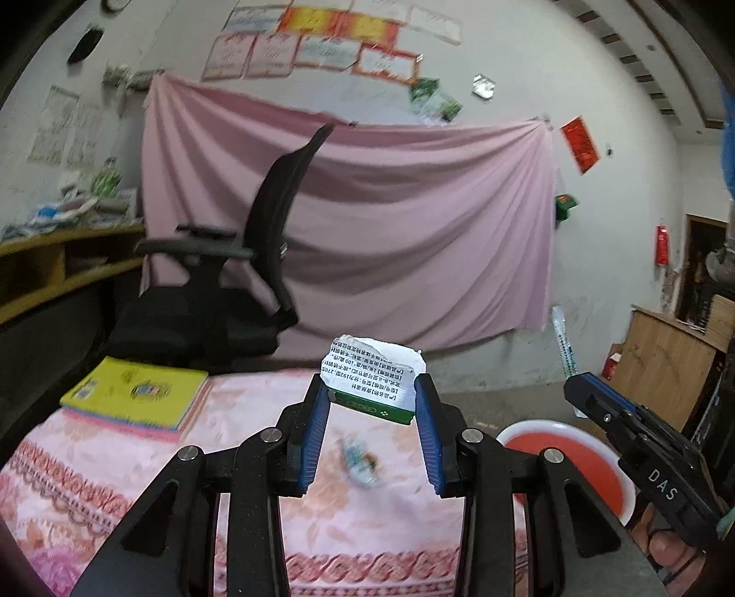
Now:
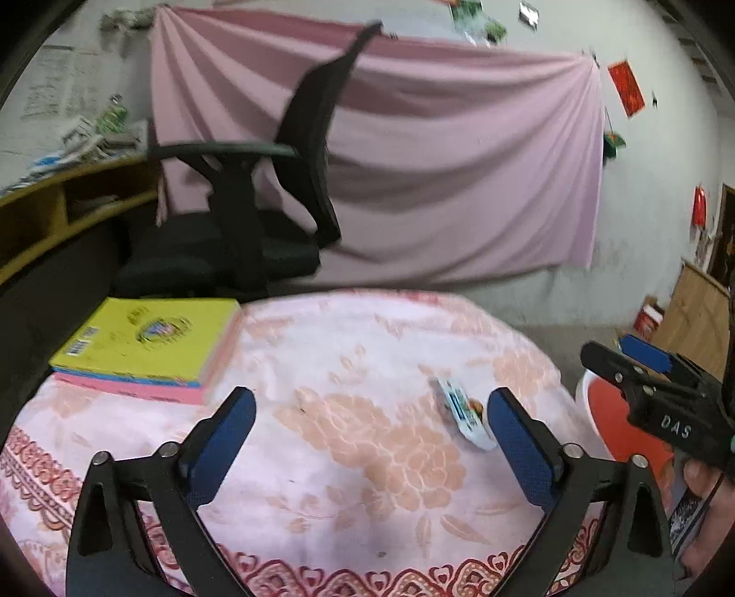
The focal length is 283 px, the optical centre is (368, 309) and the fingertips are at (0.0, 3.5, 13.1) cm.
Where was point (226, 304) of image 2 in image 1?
[198, 376]
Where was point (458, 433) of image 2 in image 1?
[349, 475]
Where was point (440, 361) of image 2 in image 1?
[350, 426]
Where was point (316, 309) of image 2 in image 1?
[263, 385]
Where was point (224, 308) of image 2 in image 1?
[196, 379]
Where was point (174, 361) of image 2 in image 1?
[159, 413]
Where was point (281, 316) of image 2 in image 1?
[237, 388]
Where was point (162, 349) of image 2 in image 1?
[149, 403]
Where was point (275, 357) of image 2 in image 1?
[229, 417]
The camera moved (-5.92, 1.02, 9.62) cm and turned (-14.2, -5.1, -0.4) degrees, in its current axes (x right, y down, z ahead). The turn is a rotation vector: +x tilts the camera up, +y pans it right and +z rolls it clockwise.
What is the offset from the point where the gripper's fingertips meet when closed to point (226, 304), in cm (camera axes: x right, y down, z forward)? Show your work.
In image 1: (198, 376)
Lens distortion: too large to triangulate
Depth ≈ 28.1 cm
Right of the camera ≈ -15.5 cm
Down from the camera ≈ -0.6 cm
From the fingertips = (right, down, depth) − fingertips = (-15.5, -0.6, 28.1) − (0.0, 3.5, 13.1) = (-15.5, -4.1, 15.0) cm
Between the fingers? no
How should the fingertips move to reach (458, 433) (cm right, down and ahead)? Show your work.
In image 1: (349, 475)
Lens distortion: too large to triangulate
Depth ≈ 18.2 cm
Right of the camera ≈ 6.4 cm
Down from the camera ≈ 8.9 cm
From the fingertips = (right, down, depth) − fingertips = (6.4, 8.9, 18.2) − (0.0, 3.5, 13.1) = (6.4, 5.4, 5.1) cm
Between the fingers? no
